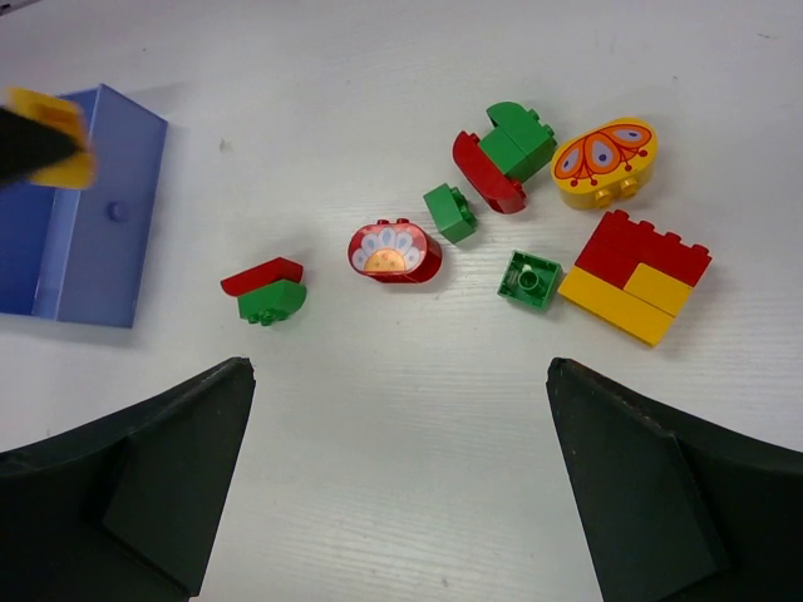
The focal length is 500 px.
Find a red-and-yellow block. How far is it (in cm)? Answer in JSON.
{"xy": [645, 306], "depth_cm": 27.9}
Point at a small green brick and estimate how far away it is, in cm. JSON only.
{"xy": [271, 304], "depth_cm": 38.6}
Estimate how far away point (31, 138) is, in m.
0.29
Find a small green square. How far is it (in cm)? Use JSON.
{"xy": [531, 279], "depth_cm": 32.7}
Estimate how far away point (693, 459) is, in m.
0.07
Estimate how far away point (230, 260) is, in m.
0.45
